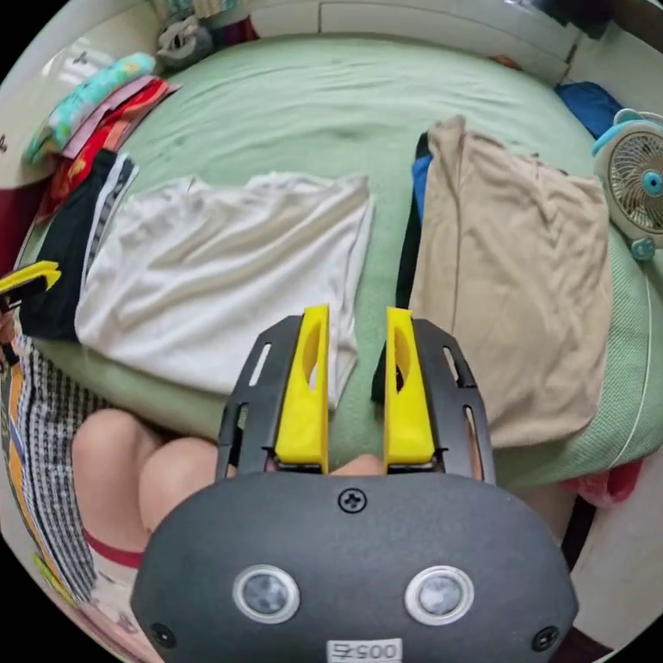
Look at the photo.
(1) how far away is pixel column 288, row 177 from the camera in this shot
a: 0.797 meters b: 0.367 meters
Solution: b
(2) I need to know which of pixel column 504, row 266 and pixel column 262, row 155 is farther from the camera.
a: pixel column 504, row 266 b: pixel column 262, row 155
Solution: b
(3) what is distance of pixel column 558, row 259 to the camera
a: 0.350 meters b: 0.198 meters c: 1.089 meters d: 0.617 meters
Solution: b
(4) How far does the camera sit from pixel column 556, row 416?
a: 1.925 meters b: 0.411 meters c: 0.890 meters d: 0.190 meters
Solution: d
